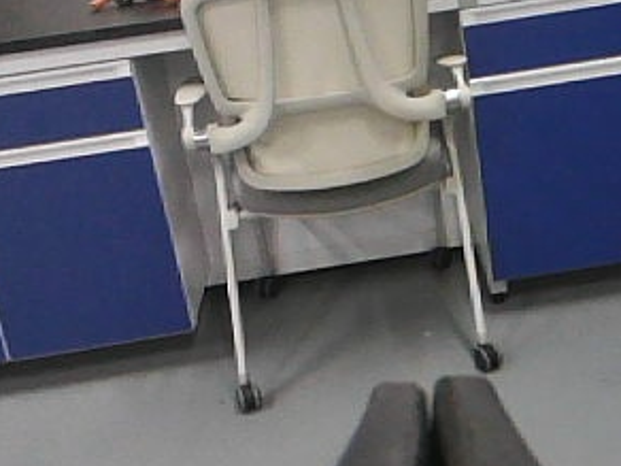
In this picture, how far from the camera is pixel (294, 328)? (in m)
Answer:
2.37 m
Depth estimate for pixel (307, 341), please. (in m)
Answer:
2.30 m
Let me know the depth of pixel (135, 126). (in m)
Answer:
2.11 m
